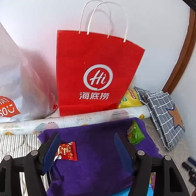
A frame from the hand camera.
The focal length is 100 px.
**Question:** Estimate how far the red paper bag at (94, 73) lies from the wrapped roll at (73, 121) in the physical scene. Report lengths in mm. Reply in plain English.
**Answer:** From the wrapped roll at (73, 121) to the red paper bag at (94, 73) it is 149 mm.

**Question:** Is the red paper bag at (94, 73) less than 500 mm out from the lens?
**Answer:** Yep

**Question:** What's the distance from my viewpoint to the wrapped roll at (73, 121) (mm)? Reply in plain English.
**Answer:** The distance from the camera to the wrapped roll at (73, 121) is 276 mm.

